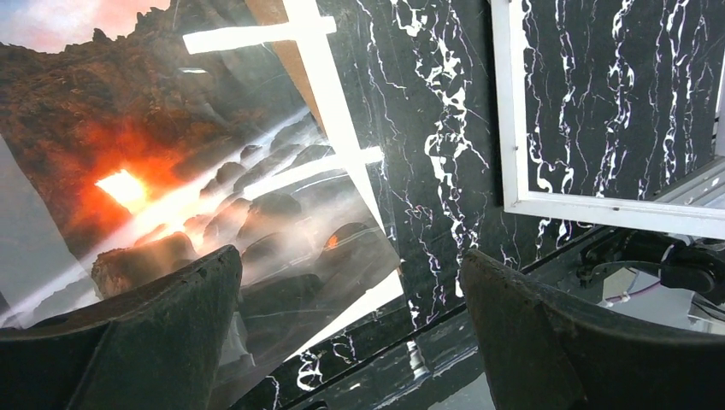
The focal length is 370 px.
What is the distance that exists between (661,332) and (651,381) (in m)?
0.02

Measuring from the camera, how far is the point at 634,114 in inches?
19.46

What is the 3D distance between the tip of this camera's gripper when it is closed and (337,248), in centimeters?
20.4

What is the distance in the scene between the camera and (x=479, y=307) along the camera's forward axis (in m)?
0.13

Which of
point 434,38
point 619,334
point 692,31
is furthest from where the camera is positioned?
point 692,31

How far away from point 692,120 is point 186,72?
27.63 inches

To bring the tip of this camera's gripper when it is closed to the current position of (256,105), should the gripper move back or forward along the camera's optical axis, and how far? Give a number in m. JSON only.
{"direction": "forward", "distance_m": 0.137}

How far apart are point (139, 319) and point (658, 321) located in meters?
0.90

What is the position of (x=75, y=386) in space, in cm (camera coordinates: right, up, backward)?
(-4.8, -3.0, -6.2)

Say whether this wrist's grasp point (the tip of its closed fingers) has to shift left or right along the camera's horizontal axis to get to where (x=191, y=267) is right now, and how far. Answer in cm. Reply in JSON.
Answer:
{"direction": "left", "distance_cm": 4.9}

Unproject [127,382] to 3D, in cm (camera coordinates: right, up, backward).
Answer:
(-4.7, -3.6, -7.6)

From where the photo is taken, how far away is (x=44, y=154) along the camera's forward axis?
9.45 inches

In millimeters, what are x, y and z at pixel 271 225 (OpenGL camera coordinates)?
(-72, -14, -318)

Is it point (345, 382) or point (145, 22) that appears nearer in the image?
point (145, 22)

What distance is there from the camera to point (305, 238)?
33.5 cm

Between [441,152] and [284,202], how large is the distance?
0.551ft

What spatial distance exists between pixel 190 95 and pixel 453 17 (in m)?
0.24

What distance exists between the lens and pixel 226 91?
0.904 ft

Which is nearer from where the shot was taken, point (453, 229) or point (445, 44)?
point (445, 44)

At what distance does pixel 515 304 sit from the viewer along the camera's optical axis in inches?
3.89

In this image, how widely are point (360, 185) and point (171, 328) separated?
261 millimetres

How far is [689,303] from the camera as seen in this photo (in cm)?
73.8

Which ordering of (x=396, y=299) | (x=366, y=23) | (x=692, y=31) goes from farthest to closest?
(x=692, y=31), (x=396, y=299), (x=366, y=23)

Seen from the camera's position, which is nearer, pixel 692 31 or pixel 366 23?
pixel 366 23

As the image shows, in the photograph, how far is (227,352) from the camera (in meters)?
0.33

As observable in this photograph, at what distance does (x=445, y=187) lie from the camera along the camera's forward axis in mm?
392

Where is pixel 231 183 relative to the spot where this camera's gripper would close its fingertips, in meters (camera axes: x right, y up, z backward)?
(-0.097, 0.038, -0.145)
